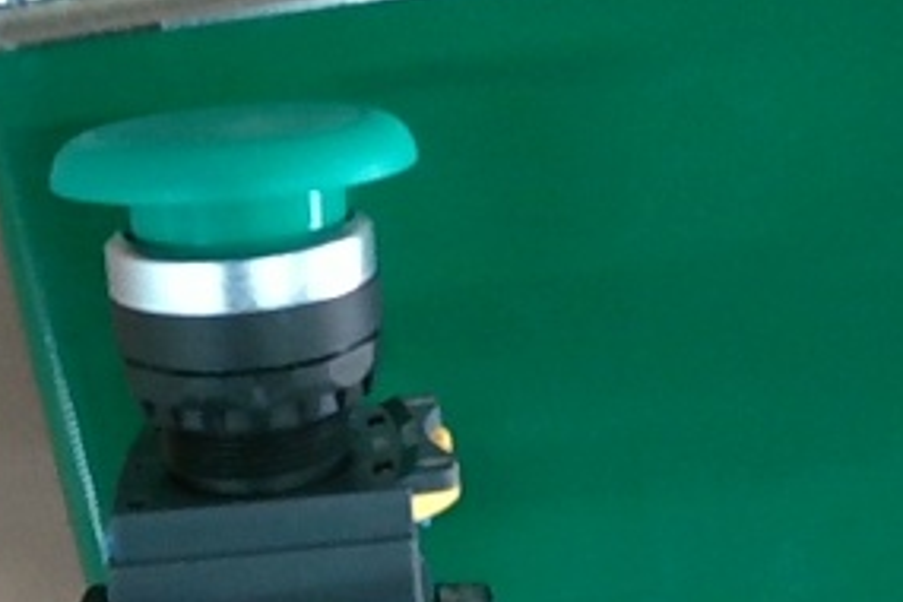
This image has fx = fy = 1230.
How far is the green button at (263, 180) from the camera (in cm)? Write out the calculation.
Real size ≈ 3.4 cm
Opposite edges: (52, 180), (378, 180)
Size in the image = 378 - 52 = 326 px
Depth = focal length · real size / size in the image = 1230 · 3.4 / 326 = 12.8 cm
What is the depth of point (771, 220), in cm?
20.5
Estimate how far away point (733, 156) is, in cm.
20.1
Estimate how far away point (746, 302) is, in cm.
20.9
